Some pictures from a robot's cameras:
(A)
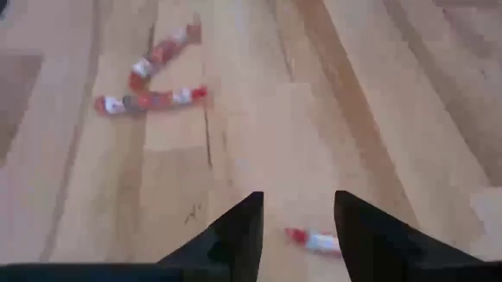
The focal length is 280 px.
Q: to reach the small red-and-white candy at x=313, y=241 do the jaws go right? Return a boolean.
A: true
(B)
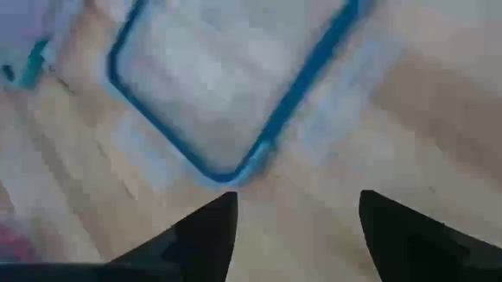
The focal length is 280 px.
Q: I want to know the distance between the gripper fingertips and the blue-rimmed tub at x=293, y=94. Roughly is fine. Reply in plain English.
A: From the fingertips, the distance to the blue-rimmed tub at x=293, y=94 comes to 8 cm.
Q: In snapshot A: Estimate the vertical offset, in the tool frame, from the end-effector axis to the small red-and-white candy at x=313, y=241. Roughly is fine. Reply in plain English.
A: Seen from the wrist camera, the small red-and-white candy at x=313, y=241 sits off the gripper axis vertically, at 5 cm down.
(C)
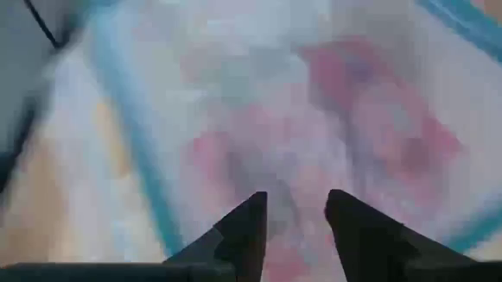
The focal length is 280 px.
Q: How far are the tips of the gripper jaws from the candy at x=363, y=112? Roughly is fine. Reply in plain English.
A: The gap from the gripper tips to the candy at x=363, y=112 is around 12 cm.
